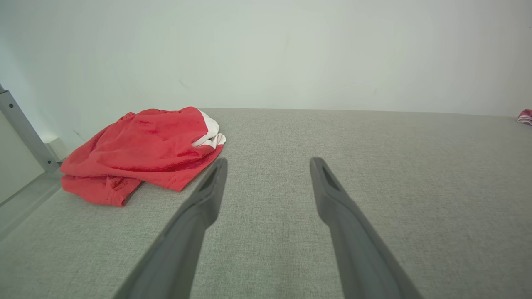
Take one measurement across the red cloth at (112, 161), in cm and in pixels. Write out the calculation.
Actual size ~ 17.2 cm
Endpoints: (65, 174), (194, 141)
Size in the image = sqrt((194 - 65)**2 + (174 - 141)**2) = 133 px
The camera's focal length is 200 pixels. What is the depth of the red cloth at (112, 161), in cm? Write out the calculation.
Depth = focal length * actual size / size in the image = 200 * 17.2 / 133 = 25.9 cm
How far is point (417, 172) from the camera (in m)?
0.258
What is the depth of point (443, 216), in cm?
20.7
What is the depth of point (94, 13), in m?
0.529
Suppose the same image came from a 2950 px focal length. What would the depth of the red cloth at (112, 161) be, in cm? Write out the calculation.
Depth = focal length * actual size / size in the image = 2950 * 17.2 / 133 = 381.5 cm
